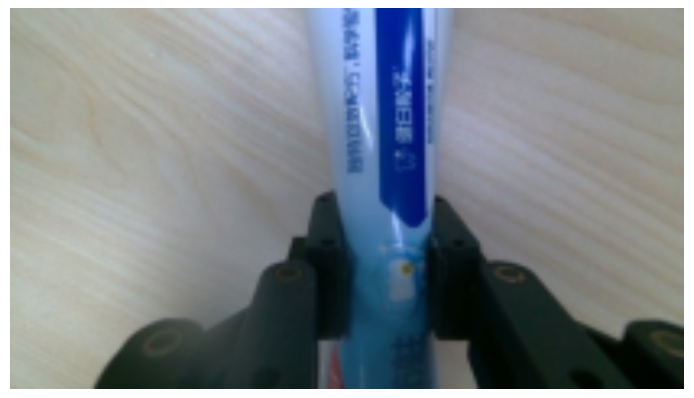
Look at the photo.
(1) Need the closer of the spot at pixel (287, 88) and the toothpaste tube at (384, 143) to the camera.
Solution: the toothpaste tube at (384, 143)
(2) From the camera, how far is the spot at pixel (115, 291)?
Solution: approximately 129 mm
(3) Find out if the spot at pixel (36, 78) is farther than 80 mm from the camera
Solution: yes
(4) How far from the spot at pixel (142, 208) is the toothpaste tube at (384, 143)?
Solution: approximately 96 mm
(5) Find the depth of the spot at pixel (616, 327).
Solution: approximately 123 mm
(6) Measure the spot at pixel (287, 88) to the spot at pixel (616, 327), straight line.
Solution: approximately 143 mm
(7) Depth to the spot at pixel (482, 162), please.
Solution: approximately 115 mm
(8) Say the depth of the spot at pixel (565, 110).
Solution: approximately 111 mm
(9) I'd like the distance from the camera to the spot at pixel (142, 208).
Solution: approximately 123 mm
